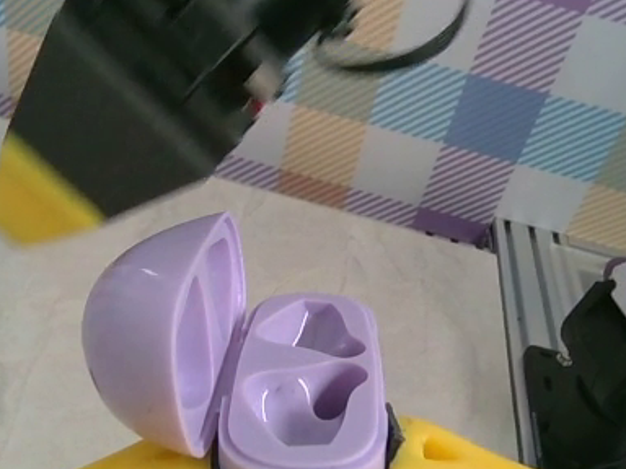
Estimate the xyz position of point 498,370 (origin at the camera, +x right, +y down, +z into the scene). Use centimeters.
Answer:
(16.4, 12.0, 57.3)

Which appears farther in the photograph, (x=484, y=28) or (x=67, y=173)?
(x=484, y=28)

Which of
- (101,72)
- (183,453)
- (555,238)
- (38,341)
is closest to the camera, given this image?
(183,453)

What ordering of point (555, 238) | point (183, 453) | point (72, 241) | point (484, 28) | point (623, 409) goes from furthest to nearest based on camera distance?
point (555, 238)
point (484, 28)
point (72, 241)
point (623, 409)
point (183, 453)

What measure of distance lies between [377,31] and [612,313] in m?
0.384

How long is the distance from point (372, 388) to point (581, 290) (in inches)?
26.59

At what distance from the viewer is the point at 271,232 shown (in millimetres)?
661

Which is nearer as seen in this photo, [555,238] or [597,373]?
[597,373]

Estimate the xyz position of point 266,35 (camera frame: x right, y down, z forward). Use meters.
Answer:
(-0.016, -0.067, 0.212)

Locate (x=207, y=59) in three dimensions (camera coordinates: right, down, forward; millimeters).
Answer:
(-31, -51, 184)

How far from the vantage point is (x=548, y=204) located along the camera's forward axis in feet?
2.483

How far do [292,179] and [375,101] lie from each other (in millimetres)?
146

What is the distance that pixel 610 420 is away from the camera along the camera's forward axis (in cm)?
45.3

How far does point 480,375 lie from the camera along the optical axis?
0.562 meters

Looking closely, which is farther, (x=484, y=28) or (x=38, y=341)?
(x=484, y=28)

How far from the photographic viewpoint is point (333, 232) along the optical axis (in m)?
0.684

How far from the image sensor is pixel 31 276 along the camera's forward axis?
0.540 meters

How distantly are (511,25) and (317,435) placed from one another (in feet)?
2.129

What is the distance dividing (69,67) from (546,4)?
1.898 ft

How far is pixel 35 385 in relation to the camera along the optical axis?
459mm

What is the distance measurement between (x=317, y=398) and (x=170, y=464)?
1.9cm

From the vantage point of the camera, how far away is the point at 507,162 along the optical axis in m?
0.734

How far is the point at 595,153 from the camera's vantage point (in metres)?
0.712
